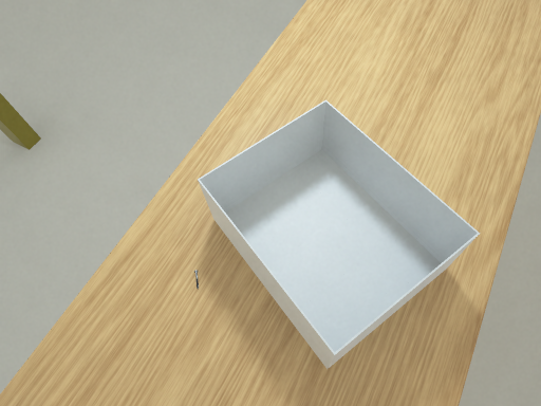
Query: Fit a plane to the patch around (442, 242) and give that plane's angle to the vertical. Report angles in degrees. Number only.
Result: 0
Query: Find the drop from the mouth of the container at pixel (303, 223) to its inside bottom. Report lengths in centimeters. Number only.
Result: 11
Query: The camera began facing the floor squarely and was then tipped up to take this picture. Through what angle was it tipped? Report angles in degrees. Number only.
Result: 30
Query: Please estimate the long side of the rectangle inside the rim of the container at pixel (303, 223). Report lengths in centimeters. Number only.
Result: 26
